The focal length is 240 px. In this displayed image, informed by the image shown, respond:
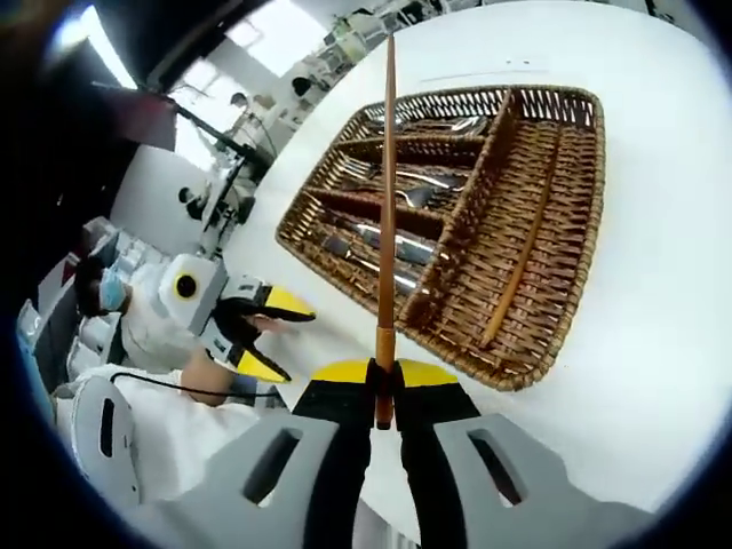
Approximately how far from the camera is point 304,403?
0.212ft

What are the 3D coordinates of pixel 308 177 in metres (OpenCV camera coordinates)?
(-0.107, -0.116, 0.340)

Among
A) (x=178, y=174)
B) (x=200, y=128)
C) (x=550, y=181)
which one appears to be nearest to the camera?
(x=550, y=181)

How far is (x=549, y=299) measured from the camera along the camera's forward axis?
0.449 feet

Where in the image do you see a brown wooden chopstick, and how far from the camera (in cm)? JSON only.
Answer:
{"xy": [388, 193], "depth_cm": 11.4}

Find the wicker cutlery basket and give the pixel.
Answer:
(591,193)

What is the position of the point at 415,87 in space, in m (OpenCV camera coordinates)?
(0.069, -0.323, 0.383)

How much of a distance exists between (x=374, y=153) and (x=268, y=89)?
436.2cm

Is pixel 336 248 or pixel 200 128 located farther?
pixel 200 128

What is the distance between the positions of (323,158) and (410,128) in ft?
0.450

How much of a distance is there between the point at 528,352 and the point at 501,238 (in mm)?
92

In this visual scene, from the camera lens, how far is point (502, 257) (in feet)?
0.562

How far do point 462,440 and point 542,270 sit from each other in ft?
0.471

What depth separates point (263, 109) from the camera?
10.243 ft

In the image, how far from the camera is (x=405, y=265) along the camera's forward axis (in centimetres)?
22.6

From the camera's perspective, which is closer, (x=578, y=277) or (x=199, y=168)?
(x=578, y=277)

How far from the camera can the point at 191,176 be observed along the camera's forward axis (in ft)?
9.529

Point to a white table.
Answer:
(669, 286)

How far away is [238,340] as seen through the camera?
0.180m

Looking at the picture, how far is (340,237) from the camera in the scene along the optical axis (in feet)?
1.003
